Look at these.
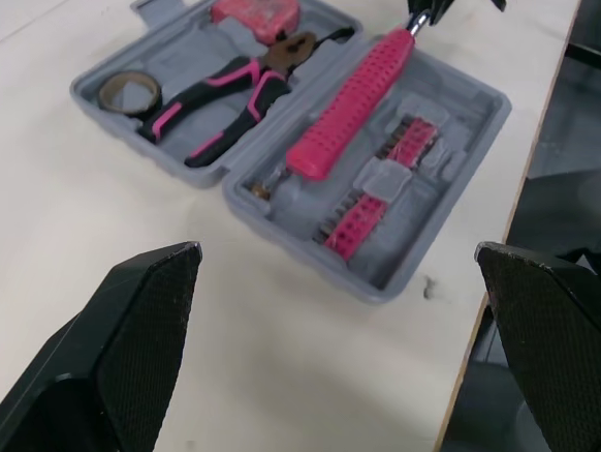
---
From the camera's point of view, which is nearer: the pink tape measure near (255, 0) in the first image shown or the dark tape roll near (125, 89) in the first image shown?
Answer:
dark tape roll
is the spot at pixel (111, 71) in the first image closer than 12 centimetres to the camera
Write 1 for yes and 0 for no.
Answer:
0
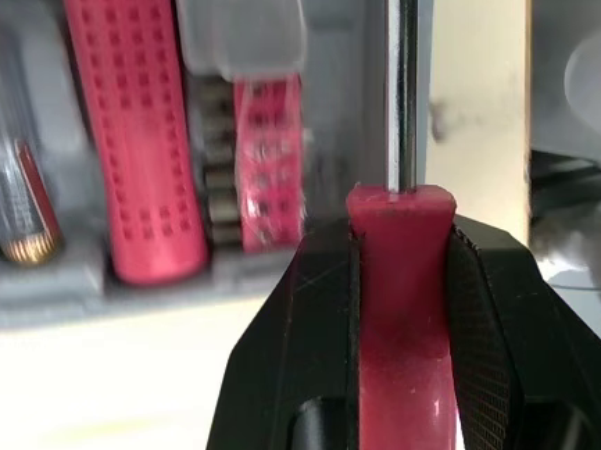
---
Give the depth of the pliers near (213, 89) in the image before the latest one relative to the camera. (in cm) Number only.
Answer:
28
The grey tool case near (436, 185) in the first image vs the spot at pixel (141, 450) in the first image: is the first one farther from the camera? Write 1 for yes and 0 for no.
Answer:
1
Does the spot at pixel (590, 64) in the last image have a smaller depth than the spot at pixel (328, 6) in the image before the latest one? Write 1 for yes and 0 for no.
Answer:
1
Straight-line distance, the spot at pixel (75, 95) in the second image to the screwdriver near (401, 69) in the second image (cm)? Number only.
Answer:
8
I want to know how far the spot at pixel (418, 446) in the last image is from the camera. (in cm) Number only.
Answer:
10
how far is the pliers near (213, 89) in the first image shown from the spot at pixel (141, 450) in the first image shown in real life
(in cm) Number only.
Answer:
25
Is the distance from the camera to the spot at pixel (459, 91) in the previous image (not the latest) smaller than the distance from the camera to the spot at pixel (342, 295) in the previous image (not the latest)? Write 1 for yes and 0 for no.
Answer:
0
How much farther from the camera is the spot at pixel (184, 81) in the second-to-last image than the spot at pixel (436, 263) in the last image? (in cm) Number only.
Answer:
20
